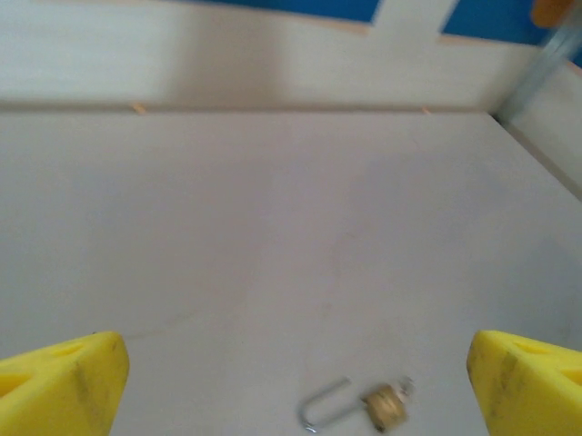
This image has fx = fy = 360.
Give me the direct distance from the padlock near (x=388, y=409) to point (x=275, y=44). Tell me briefly. From the padlock near (x=388, y=409) to point (x=275, y=44) it is 43.8 cm.
What's the range from the camera to point (x=456, y=196)? Tell me briefly. The distance from the camera to point (x=456, y=196) is 50.6 cm.
which is deeper the padlock near (x=388, y=409) or point (x=276, y=313)
Tell me briefly. Of the two, the padlock near (x=388, y=409) and point (x=276, y=313), the farther is point (x=276, y=313).
